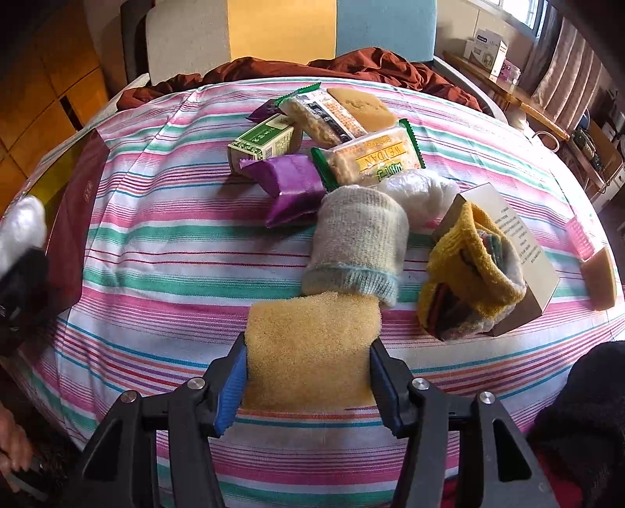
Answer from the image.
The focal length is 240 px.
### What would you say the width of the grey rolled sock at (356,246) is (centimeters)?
roughly 5.2 cm

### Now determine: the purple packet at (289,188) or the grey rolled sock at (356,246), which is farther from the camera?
the purple packet

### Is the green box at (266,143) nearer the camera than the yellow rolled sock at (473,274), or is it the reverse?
the yellow rolled sock

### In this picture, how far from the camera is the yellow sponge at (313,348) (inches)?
roughly 3.9 in

